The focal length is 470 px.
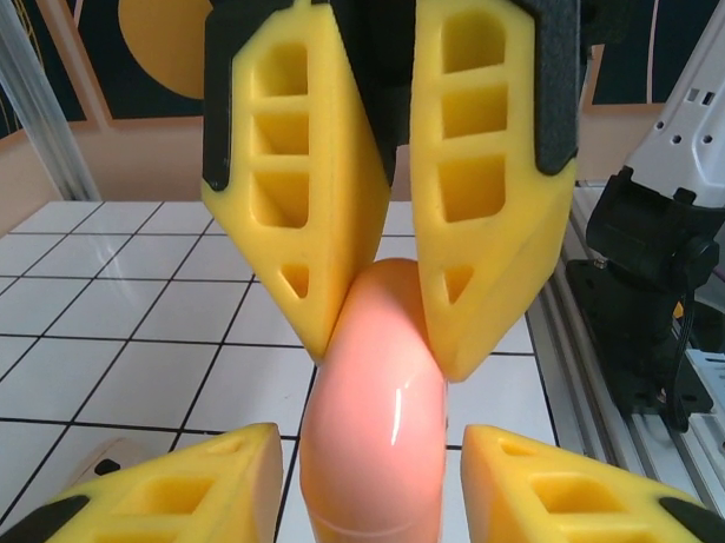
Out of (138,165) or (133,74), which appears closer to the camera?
(133,74)

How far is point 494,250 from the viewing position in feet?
0.239

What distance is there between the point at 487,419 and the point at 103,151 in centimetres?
71.7

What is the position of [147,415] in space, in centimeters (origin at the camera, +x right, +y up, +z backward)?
(-18.4, -12.3, -39.6)

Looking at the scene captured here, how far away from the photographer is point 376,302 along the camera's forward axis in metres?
0.083

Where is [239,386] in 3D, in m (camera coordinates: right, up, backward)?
(-0.110, -0.103, -0.415)

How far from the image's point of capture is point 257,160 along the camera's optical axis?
84 mm

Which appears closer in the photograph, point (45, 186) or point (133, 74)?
point (133, 74)

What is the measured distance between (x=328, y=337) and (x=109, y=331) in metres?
0.482

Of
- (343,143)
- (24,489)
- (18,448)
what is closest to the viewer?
(343,143)

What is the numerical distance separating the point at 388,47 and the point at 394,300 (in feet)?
0.230

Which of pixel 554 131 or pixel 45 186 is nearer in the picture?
pixel 554 131

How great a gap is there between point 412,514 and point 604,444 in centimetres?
34.8

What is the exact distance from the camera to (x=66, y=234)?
0.654 meters

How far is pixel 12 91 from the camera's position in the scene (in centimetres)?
67.2

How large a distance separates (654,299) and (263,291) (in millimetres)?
381

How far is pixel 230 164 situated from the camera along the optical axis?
0.280 ft

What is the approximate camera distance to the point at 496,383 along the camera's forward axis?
39.9cm

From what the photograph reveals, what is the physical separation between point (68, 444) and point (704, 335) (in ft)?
1.877

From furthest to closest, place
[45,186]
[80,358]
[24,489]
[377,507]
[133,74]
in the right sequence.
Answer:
[45,186], [133,74], [80,358], [24,489], [377,507]

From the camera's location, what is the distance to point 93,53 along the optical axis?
66.2 cm

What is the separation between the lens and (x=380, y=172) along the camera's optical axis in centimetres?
12.0

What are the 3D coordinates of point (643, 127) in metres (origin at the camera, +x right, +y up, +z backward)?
(0.384, 0.197, -0.634)
